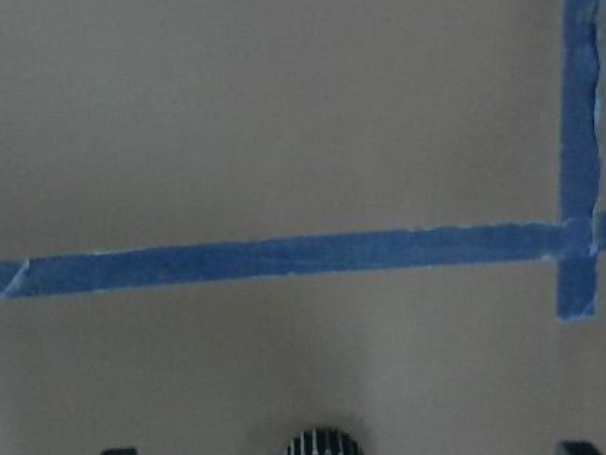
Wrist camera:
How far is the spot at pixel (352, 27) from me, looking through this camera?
15.5 centimeters.
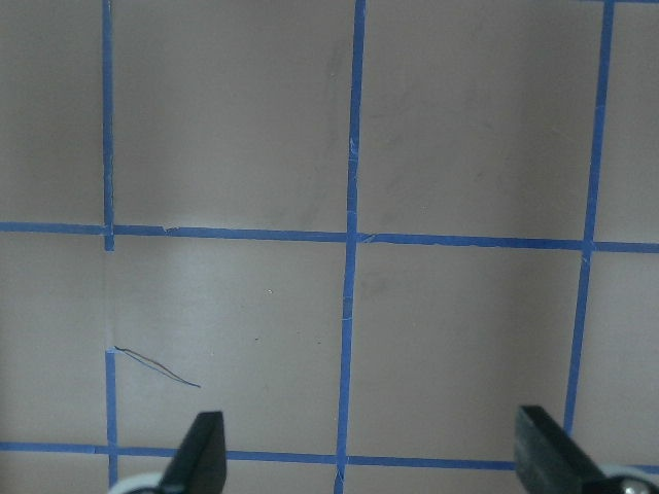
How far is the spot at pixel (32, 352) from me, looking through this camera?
50.3 centimeters.
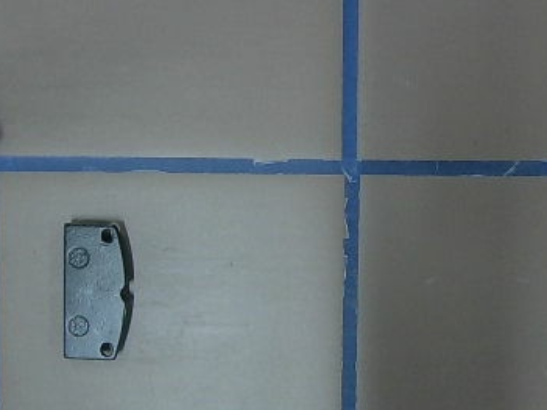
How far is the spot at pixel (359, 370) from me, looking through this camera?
47.6 centimeters.
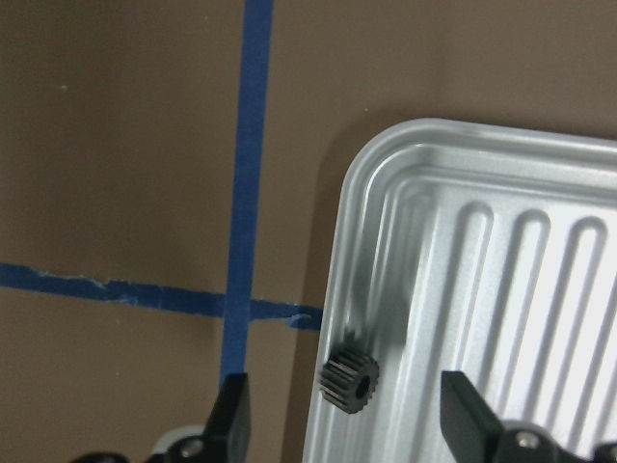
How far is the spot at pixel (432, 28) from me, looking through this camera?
15.4 centimeters.
